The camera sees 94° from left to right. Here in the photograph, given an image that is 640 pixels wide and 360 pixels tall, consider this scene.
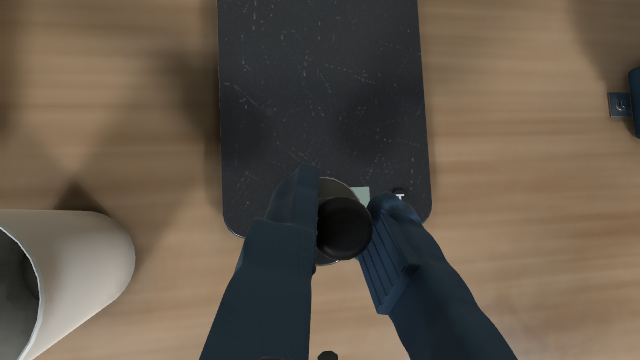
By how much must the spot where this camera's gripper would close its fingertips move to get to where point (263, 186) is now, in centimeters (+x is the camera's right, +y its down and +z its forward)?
(-3.9, -0.3, 8.1)

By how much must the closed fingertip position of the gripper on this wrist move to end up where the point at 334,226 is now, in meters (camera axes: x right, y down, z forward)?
(0.010, 0.010, -0.034)

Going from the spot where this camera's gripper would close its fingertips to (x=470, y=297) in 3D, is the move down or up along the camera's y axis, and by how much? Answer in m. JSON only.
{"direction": "down", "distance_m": 0.030}

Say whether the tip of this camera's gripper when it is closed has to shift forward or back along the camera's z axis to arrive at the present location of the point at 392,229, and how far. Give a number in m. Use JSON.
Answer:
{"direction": "back", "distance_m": 0.031}

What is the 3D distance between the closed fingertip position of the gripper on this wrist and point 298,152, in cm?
9.3

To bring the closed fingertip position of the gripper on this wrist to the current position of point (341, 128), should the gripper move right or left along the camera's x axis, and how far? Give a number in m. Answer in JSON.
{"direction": "right", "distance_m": 0.022}

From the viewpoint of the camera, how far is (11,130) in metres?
0.223

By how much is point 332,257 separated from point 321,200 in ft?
0.088

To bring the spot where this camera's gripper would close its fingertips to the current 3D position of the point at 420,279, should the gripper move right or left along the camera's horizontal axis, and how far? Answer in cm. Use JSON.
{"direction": "right", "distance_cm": 3.9}

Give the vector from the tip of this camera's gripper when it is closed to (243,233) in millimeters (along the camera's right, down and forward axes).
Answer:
(-53, 33, 76)

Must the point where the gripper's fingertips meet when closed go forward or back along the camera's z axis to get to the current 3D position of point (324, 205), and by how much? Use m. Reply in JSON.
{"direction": "back", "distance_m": 0.032}

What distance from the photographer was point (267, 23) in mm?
241

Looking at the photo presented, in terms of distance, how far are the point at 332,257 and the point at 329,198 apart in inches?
0.92

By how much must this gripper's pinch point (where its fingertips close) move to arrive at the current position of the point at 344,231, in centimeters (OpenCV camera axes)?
(1.4, 1.2, -3.3)

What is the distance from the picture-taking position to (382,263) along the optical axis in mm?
119

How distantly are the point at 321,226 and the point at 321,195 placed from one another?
0.194 ft

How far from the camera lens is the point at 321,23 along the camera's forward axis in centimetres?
24.9

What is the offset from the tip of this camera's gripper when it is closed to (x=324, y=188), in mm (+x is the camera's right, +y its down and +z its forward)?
(7, -3, 25)

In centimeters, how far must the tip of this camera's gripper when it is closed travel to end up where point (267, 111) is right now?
11.1

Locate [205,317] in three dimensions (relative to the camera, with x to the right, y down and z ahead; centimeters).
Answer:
(-8.9, 10.7, 23.5)
